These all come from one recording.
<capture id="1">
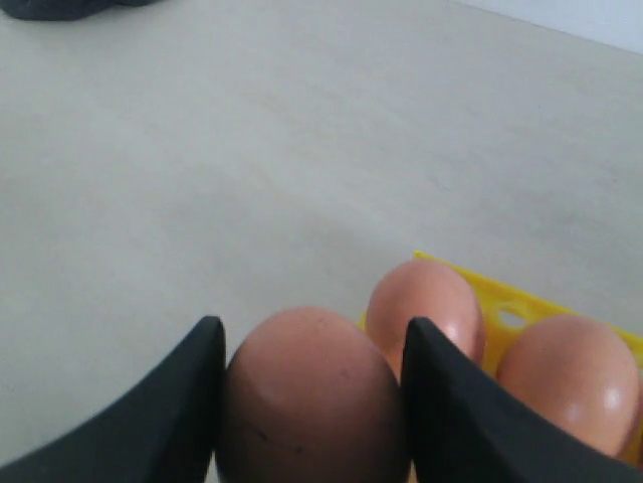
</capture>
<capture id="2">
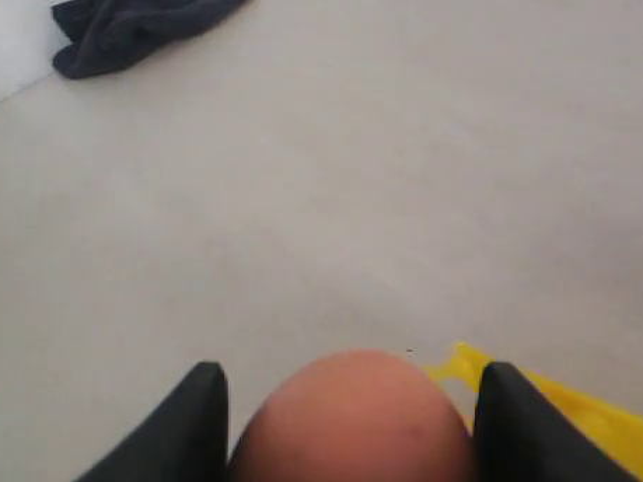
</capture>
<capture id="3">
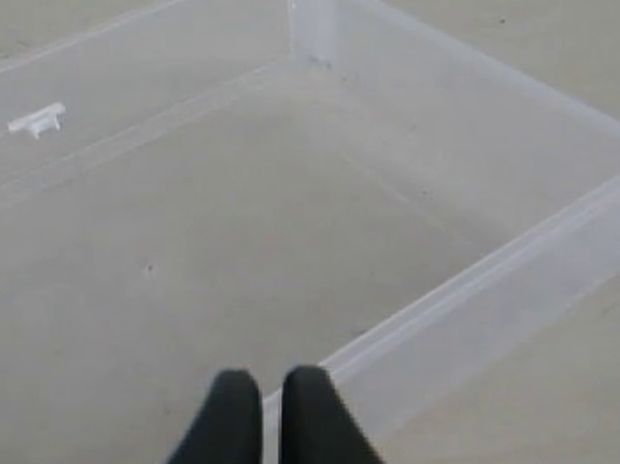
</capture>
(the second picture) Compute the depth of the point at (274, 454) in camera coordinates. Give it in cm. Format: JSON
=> {"answer_cm": 10.2}
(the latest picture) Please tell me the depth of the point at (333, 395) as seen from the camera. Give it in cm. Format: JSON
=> {"answer_cm": 10.9}
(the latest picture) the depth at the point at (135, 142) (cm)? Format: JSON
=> {"answer_cm": 46.8}
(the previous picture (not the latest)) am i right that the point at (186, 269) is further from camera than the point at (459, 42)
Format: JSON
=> {"answer": false}
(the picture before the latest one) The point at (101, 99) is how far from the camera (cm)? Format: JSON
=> {"answer_cm": 63.5}
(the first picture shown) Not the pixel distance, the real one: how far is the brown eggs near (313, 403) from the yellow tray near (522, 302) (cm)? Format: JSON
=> {"answer_cm": 15.7}
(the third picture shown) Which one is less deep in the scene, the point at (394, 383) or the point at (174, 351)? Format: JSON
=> {"answer": "point at (394, 383)"}
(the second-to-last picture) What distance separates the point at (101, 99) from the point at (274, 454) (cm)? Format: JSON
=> {"answer_cm": 58.9}
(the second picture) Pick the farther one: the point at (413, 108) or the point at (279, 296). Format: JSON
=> {"answer": "point at (413, 108)"}
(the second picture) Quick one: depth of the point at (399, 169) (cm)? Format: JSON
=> {"answer_cm": 39.1}
